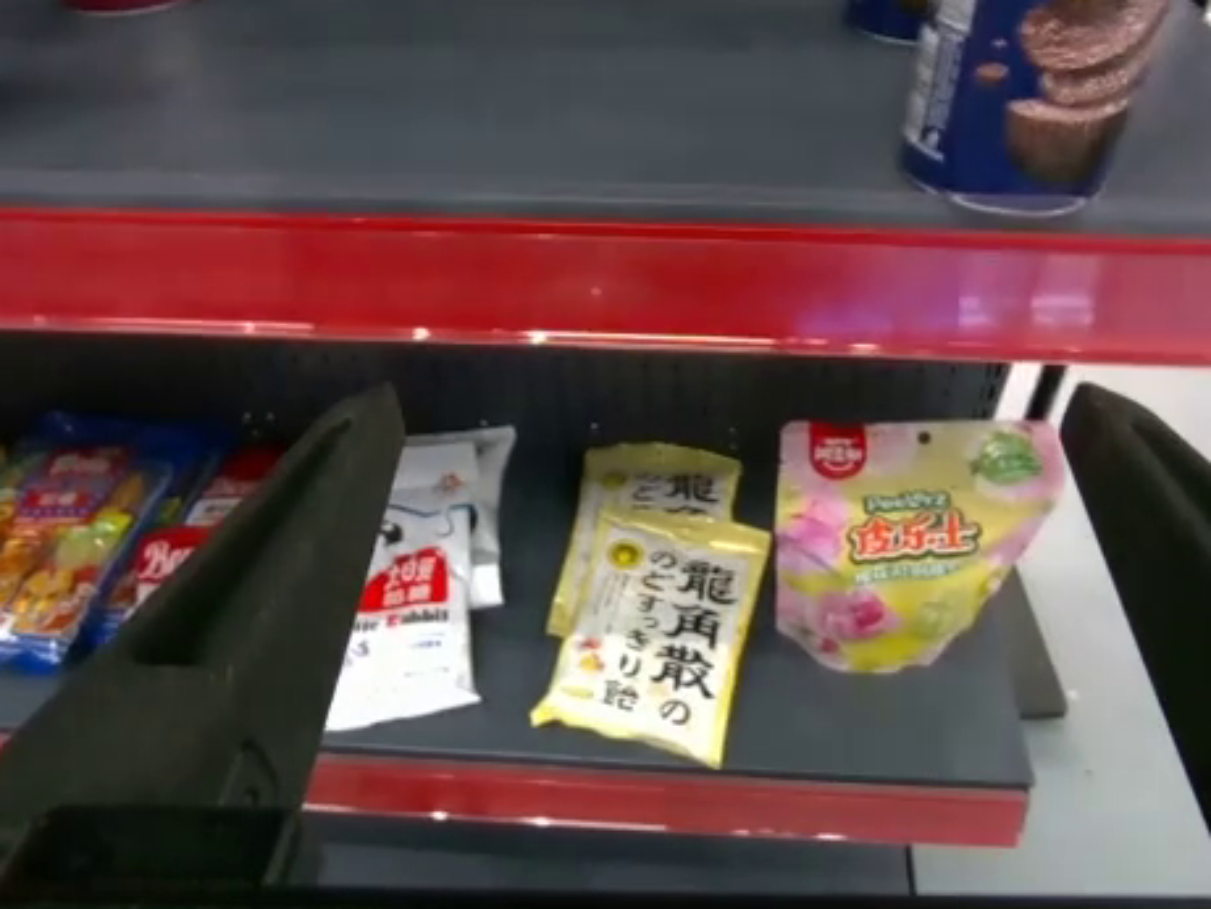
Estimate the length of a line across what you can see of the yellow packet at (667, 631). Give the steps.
True span ≈ 12.2 cm
Endpoints: (578, 610), (741, 649)
Apparent span = √((741 - 578)² + (649 - 610)²) = 168 px
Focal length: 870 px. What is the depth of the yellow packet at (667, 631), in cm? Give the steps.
Depth = focal length · true span / apparent span = 870 · 12.2 / 168 = 63.2 cm
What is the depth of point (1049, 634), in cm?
127.1
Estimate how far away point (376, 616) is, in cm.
62.6
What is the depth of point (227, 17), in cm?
42.1
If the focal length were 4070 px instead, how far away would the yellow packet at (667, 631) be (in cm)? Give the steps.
Depth = focal length · true span / apparent span = 4070 · 12.2 / 168 = 295.6 cm
